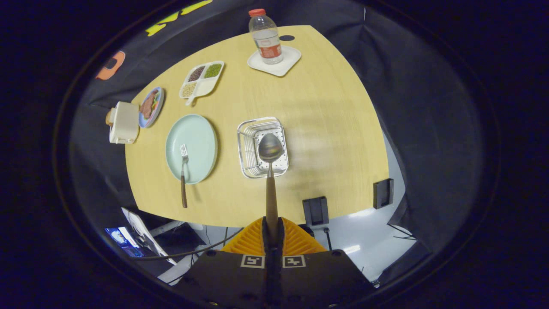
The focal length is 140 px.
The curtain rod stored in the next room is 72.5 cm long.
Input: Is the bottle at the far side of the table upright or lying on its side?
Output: The bottle is standing upright.
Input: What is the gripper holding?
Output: A spoon.
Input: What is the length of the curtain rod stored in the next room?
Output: The curtain rod is 72.5 cm long.
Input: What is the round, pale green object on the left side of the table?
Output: A plate.
Input: What's the distance from my viewpoint to the fork at pixel (183,174)? I need it in m.
Output: 0.338 meters
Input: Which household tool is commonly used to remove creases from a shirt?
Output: An iron.
